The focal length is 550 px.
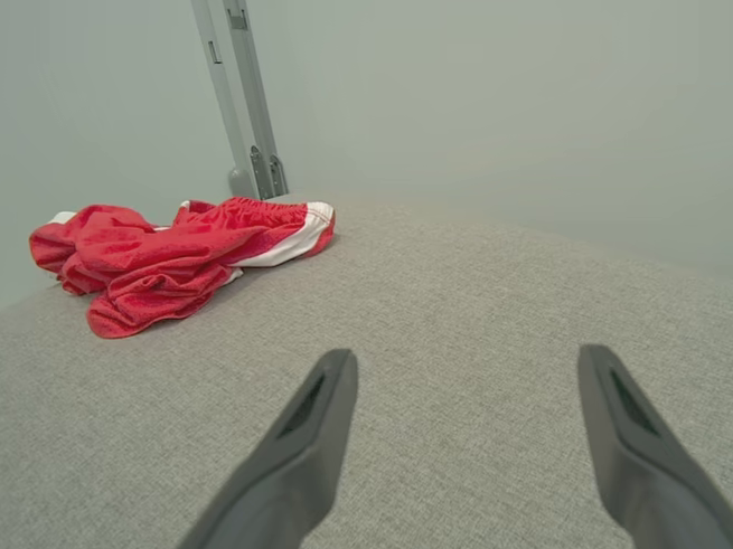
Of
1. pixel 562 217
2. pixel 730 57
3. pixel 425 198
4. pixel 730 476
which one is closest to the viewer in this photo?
pixel 730 476

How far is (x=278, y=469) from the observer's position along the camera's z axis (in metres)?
0.08

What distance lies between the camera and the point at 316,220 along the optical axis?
0.46 meters

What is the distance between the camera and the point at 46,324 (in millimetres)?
435

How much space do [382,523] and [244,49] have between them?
1064 millimetres

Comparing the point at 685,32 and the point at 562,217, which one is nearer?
the point at 685,32

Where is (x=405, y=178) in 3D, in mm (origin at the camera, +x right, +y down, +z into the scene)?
(70, -167, 981)

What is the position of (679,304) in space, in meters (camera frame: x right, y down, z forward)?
(0.205, 0.019, 0.338)

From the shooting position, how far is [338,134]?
106.2 cm

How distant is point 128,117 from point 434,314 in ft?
2.59

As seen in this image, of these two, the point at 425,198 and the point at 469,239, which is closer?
the point at 469,239

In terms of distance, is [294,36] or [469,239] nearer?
[469,239]

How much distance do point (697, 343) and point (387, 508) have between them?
0.20 meters

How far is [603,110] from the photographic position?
0.68 metres

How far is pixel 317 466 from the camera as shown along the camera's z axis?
0.273ft

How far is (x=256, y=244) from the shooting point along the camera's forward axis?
438mm

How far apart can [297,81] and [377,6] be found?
25.6 cm

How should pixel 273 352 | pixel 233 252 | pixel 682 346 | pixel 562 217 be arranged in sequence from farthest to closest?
pixel 562 217, pixel 233 252, pixel 273 352, pixel 682 346

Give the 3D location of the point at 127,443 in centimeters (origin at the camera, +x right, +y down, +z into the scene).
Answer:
(-12.6, 9.0, 30.3)

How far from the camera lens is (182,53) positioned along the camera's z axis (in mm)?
1003

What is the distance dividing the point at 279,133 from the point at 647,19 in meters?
0.76

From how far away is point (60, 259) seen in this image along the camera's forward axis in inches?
19.50

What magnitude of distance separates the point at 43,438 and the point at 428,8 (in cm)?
72.9
